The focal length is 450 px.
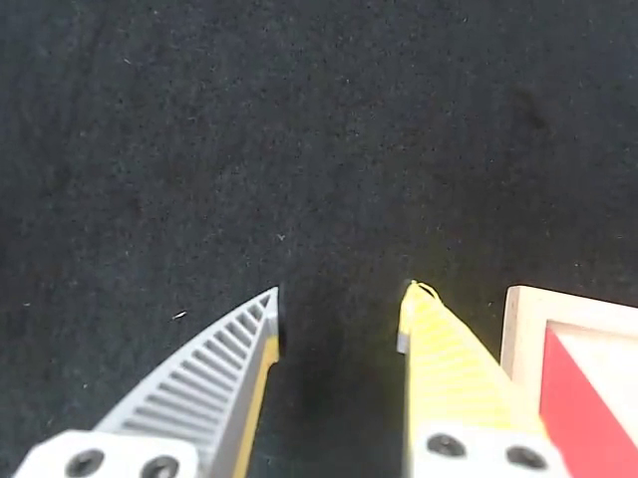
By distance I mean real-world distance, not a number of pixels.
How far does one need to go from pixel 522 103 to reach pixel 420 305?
10.3cm

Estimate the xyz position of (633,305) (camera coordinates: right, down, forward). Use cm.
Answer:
(11.7, 2.6, 16.4)

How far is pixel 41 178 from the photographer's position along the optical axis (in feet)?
0.50

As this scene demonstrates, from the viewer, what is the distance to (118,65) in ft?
0.54

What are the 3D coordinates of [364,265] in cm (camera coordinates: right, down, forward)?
(1.9, 1.1, 15.7)

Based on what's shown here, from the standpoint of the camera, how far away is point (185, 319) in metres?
0.15

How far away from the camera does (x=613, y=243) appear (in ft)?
0.55

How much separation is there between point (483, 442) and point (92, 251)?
0.419 feet

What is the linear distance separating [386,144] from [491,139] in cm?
4.1

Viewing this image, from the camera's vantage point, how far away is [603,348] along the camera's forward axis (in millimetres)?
158

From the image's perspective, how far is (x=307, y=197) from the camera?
0.16m

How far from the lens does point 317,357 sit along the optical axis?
0.488 ft

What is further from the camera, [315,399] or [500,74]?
[500,74]

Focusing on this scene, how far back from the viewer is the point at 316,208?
160mm

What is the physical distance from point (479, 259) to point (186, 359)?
110mm

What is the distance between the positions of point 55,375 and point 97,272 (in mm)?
33

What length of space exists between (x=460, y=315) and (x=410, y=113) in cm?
7.7

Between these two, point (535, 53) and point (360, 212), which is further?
point (535, 53)

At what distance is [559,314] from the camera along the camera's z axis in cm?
15.6

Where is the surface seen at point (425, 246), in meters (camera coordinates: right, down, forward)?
(0.041, 0.005, 0.161)

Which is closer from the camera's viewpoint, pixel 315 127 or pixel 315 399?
pixel 315 399
